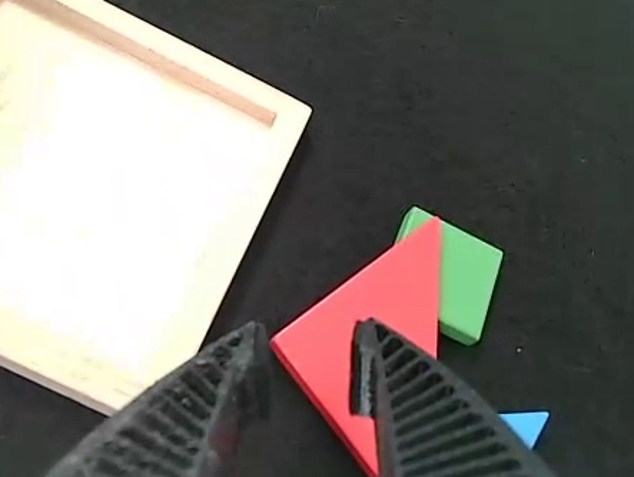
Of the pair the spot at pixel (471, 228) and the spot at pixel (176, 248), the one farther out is the spot at pixel (471, 228).
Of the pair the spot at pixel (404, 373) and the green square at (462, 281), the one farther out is the green square at (462, 281).
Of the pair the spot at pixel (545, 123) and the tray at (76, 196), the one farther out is the spot at pixel (545, 123).
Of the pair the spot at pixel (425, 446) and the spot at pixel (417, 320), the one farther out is the spot at pixel (417, 320).
